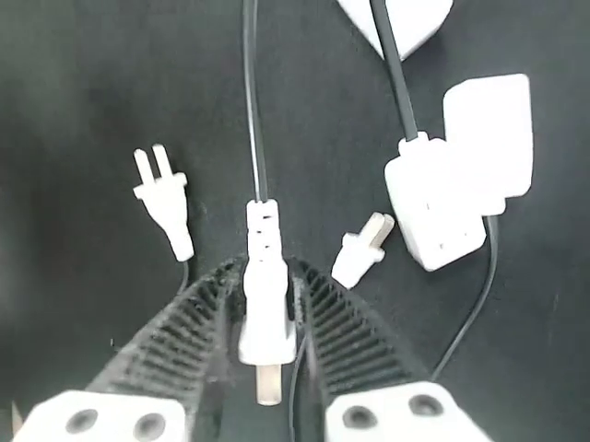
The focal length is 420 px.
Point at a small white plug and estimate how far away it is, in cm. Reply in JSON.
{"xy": [162, 195], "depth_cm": 19.2}
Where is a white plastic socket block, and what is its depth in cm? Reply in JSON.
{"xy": [417, 18], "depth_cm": 17.5}
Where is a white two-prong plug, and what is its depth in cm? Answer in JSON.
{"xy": [267, 338], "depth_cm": 11.5}
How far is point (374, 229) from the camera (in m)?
0.191
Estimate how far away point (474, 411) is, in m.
0.206
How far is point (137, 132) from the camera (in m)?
0.203
